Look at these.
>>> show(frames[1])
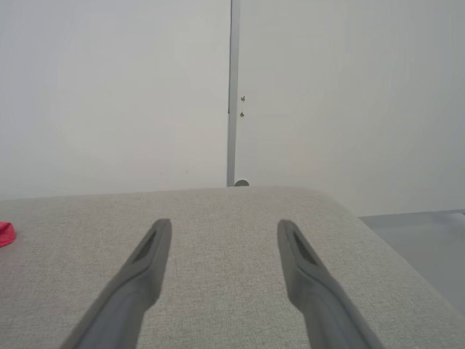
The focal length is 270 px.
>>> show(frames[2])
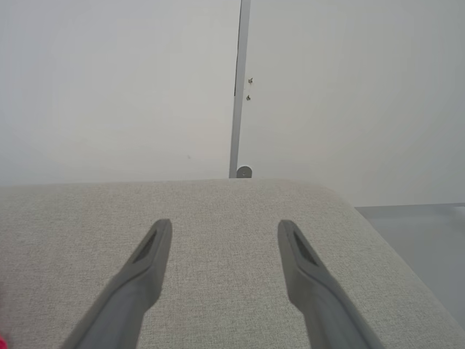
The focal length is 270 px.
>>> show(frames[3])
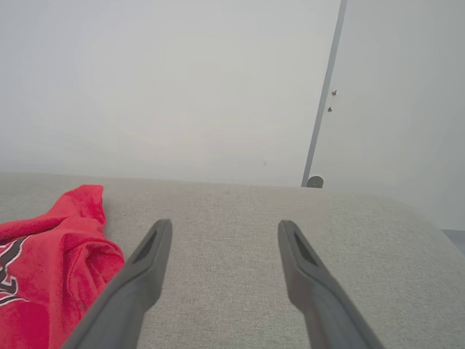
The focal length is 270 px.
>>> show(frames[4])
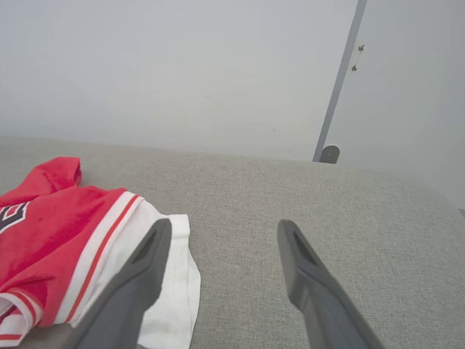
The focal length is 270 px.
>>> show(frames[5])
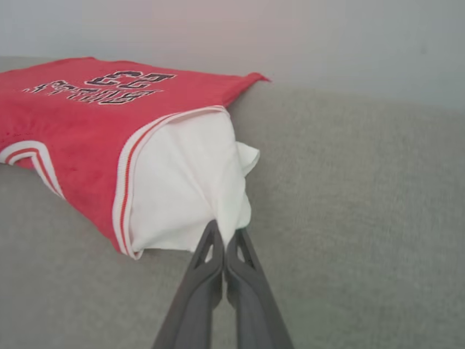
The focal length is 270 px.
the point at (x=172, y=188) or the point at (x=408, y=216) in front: the point at (x=172, y=188)
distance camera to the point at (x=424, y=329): 15.3 cm
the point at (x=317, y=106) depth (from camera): 29.6 cm
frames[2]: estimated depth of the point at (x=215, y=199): 39.1 cm
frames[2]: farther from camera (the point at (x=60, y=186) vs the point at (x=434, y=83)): the point at (x=434, y=83)
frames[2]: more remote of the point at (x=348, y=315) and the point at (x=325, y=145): the point at (x=325, y=145)
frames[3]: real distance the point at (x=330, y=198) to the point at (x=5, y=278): 44.4 cm
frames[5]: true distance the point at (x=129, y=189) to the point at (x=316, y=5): 39.4 cm
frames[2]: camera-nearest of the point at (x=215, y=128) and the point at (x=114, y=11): the point at (x=114, y=11)
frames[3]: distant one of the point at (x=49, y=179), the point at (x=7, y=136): the point at (x=7, y=136)
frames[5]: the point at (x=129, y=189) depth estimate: 17.0 cm
